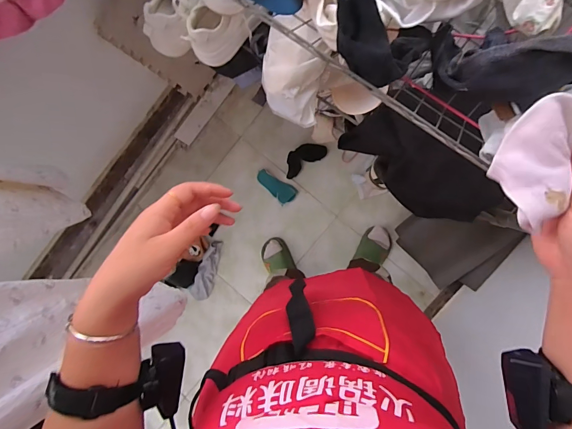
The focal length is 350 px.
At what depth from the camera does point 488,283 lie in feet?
3.653

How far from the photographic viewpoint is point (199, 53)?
27.38 inches

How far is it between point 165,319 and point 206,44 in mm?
546

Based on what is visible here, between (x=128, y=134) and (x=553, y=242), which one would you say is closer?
(x=553, y=242)

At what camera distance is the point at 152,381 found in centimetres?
35.1

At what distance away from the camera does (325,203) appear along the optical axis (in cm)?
137.1

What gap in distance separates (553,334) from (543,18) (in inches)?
12.44

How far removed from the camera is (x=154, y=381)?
0.352 m

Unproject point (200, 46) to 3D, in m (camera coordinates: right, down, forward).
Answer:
(-0.166, -0.328, 0.669)

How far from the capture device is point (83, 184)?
125.4cm

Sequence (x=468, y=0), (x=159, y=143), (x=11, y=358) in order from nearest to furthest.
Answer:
(x=468, y=0) < (x=11, y=358) < (x=159, y=143)

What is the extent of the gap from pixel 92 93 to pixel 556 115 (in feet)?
3.774

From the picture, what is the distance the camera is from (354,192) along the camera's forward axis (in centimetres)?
133.4

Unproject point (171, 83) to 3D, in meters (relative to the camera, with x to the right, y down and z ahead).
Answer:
(-0.418, -0.478, 1.262)

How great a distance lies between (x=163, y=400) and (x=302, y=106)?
518mm

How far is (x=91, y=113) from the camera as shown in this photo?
3.549 ft

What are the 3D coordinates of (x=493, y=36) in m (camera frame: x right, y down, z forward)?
(0.231, -0.198, 0.376)

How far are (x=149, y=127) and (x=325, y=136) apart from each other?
718mm

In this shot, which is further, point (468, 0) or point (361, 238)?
point (361, 238)

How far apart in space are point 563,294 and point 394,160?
464mm

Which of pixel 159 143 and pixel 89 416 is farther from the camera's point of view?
pixel 159 143

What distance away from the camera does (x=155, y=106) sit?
1.294 meters

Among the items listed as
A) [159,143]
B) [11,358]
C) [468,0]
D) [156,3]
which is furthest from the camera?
[159,143]
